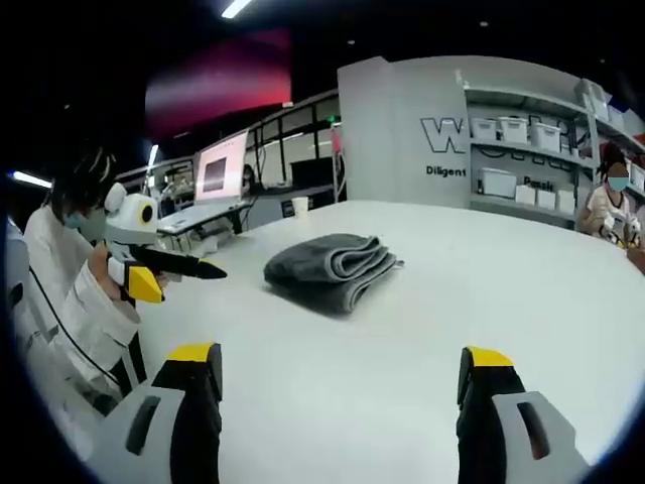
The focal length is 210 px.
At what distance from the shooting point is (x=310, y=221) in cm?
84.8

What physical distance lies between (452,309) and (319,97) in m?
3.921

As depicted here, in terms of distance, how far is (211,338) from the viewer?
0.819 ft

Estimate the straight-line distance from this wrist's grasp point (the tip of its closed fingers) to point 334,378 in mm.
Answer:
101

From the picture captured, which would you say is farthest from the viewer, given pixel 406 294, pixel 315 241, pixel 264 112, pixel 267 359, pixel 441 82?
pixel 441 82

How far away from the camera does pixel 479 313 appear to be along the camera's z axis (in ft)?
0.832

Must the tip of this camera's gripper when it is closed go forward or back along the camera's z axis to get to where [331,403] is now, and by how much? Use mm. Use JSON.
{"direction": "forward", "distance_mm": 37}

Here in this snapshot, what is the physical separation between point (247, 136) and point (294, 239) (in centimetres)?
36.9

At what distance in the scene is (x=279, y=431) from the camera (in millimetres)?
135

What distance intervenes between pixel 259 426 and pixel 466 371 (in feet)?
0.580

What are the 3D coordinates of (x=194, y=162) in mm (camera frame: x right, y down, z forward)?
(-3810, -2401, 4530)

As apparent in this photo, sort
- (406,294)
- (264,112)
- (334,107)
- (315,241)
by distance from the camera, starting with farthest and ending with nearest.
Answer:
(334,107), (264,112), (315,241), (406,294)

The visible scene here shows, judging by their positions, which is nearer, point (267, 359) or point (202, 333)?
point (267, 359)

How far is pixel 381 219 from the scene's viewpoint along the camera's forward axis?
0.786m

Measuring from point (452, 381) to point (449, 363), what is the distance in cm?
2.6

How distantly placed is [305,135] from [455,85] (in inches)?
115.32

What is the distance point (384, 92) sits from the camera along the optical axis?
7.224 feet

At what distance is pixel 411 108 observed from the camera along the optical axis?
2.151 meters

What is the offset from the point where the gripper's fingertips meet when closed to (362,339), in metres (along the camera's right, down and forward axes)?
(0.023, 0.053, 0.119)

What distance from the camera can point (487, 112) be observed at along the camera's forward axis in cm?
159.6

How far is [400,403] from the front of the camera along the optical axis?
0.509 ft

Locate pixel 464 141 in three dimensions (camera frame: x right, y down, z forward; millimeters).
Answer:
(1548, -1313, 1976)

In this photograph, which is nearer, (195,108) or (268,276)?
(268,276)

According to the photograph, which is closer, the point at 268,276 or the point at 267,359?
the point at 267,359

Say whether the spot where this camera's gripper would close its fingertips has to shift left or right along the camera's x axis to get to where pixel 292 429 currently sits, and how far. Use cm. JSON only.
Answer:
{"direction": "left", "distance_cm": 4.8}

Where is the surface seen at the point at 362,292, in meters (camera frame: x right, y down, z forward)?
(0.042, 0.063, 0.321)

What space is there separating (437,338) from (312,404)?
0.166 meters
